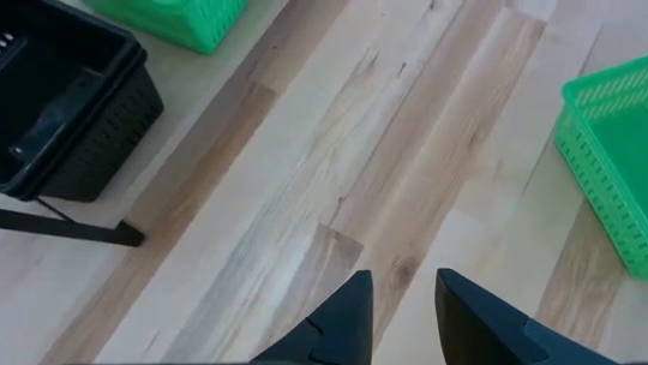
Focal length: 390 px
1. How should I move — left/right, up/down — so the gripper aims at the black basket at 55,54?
24.7cm left and 7.4cm up, roughly.
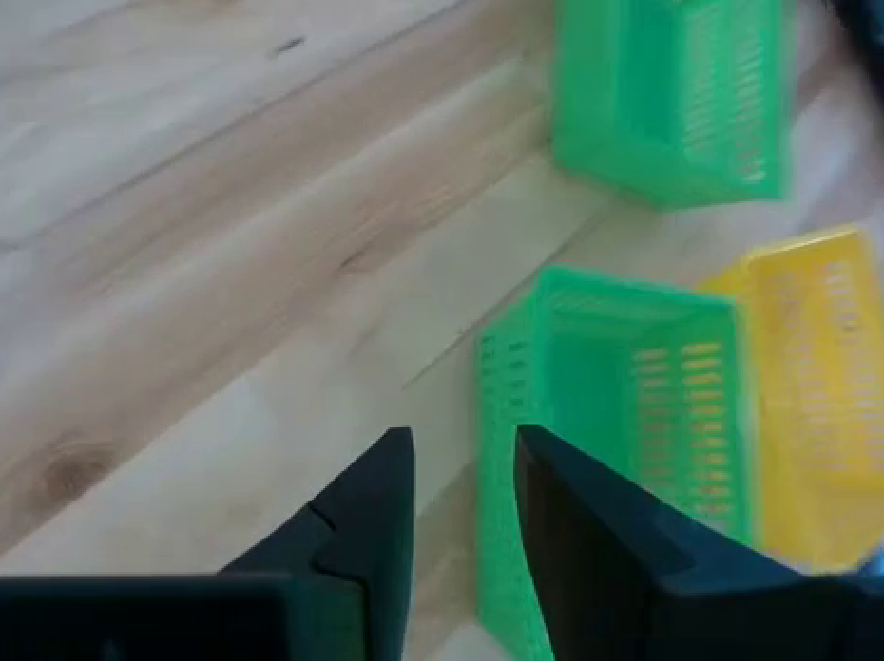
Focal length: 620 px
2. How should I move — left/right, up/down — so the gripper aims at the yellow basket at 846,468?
24.1cm right and 12.8cm down, roughly.
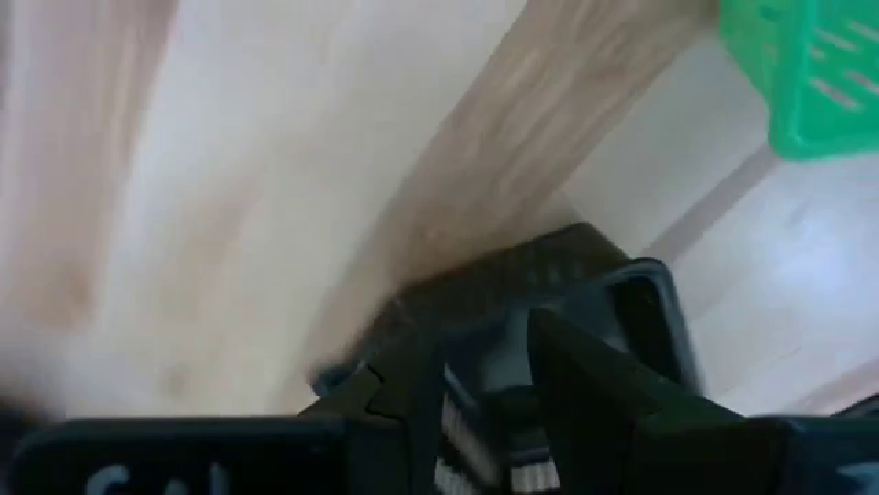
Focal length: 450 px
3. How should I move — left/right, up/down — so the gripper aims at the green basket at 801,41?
5.5cm right and 6.4cm up, roughly.
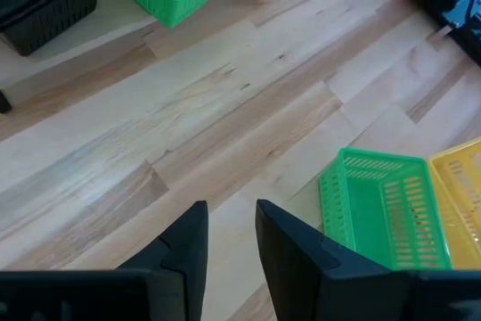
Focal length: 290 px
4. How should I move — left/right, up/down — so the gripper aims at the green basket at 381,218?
20.2cm right and 12.5cm down, roughly.
